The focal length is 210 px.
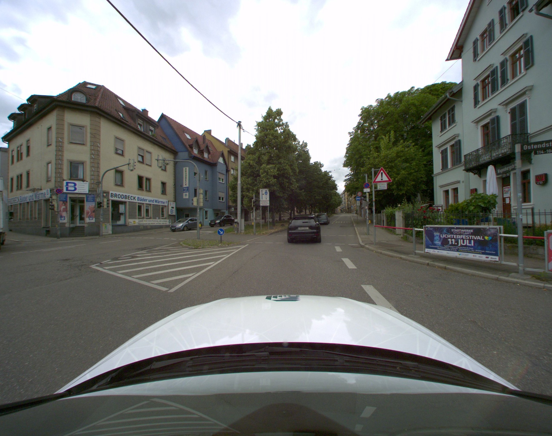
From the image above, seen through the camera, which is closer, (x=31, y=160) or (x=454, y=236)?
(x=454, y=236)

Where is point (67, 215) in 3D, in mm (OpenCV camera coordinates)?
(-18485, -114, 17947)

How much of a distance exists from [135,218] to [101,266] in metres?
19.6

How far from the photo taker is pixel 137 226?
23.3 m

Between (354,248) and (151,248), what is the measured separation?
34.7 feet

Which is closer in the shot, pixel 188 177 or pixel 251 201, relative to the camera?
pixel 251 201

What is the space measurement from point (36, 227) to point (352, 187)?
120ft

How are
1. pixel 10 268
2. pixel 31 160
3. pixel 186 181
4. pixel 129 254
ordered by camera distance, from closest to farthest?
1. pixel 10 268
2. pixel 129 254
3. pixel 31 160
4. pixel 186 181

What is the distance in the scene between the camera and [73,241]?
15.1 meters

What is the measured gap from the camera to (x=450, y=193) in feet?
56.1

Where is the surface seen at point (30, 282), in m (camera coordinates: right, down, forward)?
(-6.13, 1.61, 5.09)

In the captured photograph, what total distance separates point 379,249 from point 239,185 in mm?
13315

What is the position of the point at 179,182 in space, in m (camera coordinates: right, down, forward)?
(-14.40, -4.80, 29.73)

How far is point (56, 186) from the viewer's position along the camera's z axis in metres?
17.6

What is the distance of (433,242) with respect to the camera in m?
6.77

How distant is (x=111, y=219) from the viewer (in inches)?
800

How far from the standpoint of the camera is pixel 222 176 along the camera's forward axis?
36427 millimetres

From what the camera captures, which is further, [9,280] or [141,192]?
[141,192]

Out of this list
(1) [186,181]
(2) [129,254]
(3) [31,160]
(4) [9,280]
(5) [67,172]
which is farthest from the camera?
(1) [186,181]

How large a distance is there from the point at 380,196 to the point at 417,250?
1701 centimetres

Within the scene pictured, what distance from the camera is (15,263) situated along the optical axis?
7.44 m

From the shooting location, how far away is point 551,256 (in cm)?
465

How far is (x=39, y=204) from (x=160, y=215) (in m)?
10.5
